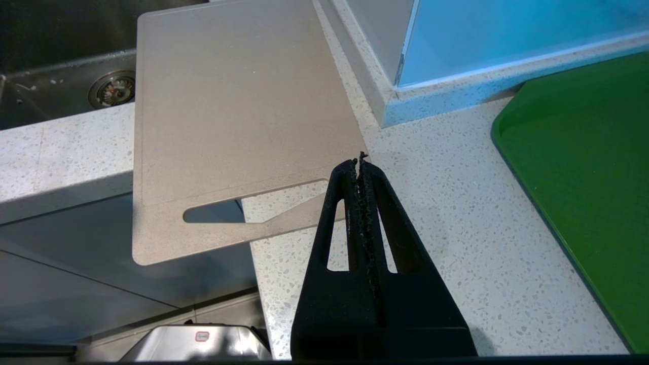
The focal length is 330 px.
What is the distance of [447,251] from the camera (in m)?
0.307

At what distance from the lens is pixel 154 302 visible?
2.931ft

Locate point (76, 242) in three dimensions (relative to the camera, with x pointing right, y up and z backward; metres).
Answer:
(-0.367, -0.086, -0.474)

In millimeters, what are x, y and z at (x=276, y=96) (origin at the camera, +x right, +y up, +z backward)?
(-59, 106, -392)

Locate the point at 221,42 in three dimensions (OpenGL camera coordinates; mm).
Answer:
(-141, 192, -439)

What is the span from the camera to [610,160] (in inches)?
13.95

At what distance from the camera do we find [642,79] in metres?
0.387

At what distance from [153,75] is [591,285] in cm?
52.9

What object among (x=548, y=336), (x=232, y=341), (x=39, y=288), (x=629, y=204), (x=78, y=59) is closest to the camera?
(x=548, y=336)

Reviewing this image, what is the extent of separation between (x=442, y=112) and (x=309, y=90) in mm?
161

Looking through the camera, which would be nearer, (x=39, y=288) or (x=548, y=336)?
(x=548, y=336)

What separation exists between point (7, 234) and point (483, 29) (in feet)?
1.951

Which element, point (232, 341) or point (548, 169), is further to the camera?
point (232, 341)

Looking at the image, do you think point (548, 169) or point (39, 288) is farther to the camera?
point (39, 288)

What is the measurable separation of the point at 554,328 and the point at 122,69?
0.886 meters

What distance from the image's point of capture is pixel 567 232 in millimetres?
316

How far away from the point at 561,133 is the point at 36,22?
933mm

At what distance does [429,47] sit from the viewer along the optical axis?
304 mm

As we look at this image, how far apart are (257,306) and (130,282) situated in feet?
1.711

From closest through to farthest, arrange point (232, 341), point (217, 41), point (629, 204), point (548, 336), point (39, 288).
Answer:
point (548, 336), point (629, 204), point (217, 41), point (39, 288), point (232, 341)

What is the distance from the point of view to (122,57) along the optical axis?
74.1cm

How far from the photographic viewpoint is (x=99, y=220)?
0.434 metres

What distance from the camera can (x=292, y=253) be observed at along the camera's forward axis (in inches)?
11.90
